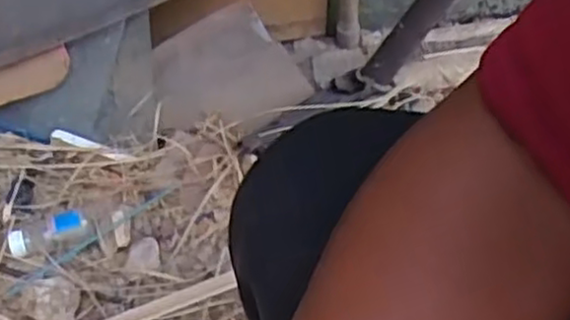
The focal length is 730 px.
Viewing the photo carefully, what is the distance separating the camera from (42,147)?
3.057ft

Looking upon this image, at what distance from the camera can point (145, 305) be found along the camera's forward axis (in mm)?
830

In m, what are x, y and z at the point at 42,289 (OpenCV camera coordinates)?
(-0.269, 0.144, 0.805)

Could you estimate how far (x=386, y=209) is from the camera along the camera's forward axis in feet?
1.102

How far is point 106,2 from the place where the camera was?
0.897 metres

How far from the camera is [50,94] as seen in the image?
91.8 cm

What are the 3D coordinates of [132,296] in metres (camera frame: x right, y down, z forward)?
(-0.174, 0.156, 0.834)

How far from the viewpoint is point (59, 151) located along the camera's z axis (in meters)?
0.932

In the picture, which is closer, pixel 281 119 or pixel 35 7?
pixel 35 7

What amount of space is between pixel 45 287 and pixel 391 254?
0.590 metres

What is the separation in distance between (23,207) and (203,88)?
0.277m

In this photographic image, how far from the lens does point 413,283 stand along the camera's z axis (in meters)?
0.318

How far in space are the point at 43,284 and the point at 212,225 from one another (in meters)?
0.209

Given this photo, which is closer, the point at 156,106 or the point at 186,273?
the point at 186,273

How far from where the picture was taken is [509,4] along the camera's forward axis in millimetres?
1146

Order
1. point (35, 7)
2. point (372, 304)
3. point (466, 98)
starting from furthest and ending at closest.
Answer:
1. point (35, 7)
2. point (466, 98)
3. point (372, 304)

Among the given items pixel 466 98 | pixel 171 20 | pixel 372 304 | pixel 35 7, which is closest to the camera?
pixel 372 304

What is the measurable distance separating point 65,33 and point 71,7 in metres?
0.037

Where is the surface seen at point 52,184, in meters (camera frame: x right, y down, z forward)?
(-0.295, 0.031, 0.911)

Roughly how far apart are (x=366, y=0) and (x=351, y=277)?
0.819 metres

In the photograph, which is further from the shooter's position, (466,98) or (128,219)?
(128,219)

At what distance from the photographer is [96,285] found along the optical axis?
33.19 inches

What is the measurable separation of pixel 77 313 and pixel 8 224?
6.49 inches
